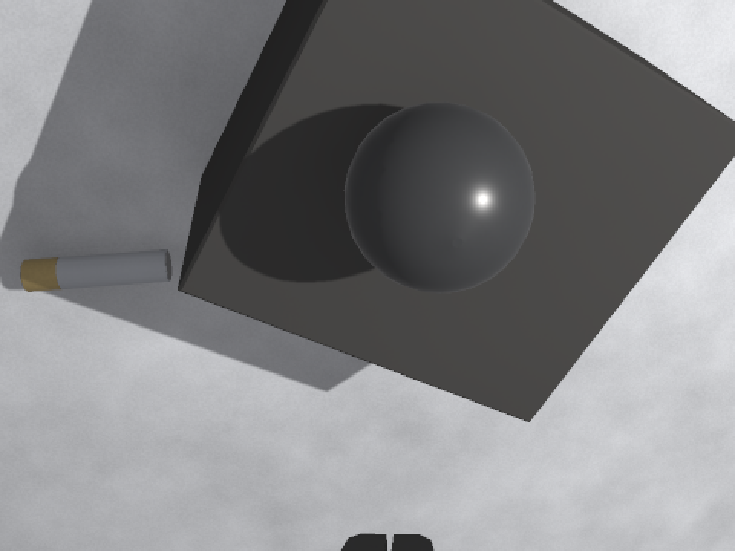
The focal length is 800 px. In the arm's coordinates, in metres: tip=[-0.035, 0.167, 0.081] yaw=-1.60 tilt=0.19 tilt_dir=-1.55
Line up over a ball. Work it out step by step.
Ball: pixel (440, 198)
Where the gripper would land: (348, 263)
Error right in the image ≈ 0.017 m
Error up in the image ≈ 0.034 m
Image right, in the arm's axes = (cos(yaw), sin(yaw)) = (cos(-1.60), sin(-1.60)) = (-0.029, -1.000)
Image up, in the arm's axes = (-sin(yaw), cos(yaw)) = (1.000, -0.029)
Move = error right · image right + error up · image up = 0.017 · (-0.029, -1.000) + 0.034 · (1.000, -0.029) = (0.034, -0.018) m
Goal = tip + move = (-0.035, 0.167) + (0.034, -0.018) = (-0.001, 0.149) m
Length of the move = √(0.034² + (-0.018)²) = 0.038 m
Lined up to begin with (within 0.02 m)? 0.038 ≥ 0.02, so no
